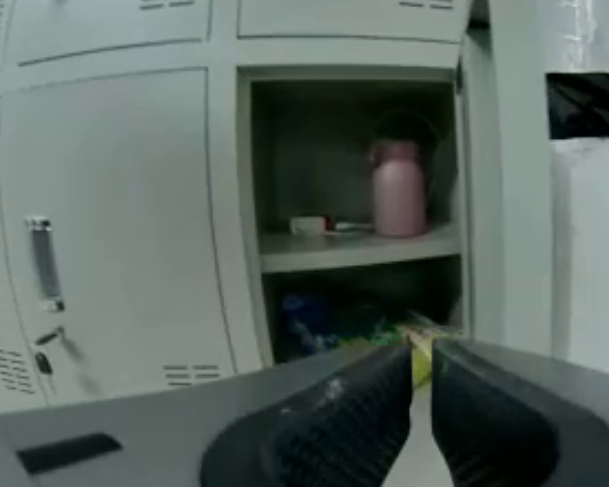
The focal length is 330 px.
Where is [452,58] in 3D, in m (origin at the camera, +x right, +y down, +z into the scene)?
(0.163, -0.214, 0.321)

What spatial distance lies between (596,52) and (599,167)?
23.0 cm

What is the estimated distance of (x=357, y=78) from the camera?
36.0 cm

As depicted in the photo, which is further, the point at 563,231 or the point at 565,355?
the point at 565,355

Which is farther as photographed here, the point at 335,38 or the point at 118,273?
the point at 118,273

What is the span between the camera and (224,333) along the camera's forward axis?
404 mm

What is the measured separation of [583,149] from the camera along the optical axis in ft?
0.93

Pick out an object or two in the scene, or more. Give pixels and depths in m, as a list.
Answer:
- pink bottle (399, 187): 0.470 m

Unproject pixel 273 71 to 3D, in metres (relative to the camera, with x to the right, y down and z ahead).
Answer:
(-0.042, -0.184, 0.347)

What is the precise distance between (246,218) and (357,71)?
0.20m

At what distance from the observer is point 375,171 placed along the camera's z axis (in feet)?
1.60

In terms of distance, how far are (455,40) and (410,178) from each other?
0.21 metres

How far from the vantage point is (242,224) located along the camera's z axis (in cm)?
37.5

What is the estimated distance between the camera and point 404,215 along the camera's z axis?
1.565 ft

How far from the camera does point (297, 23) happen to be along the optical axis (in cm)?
32.6

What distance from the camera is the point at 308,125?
1.918ft

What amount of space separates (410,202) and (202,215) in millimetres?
282
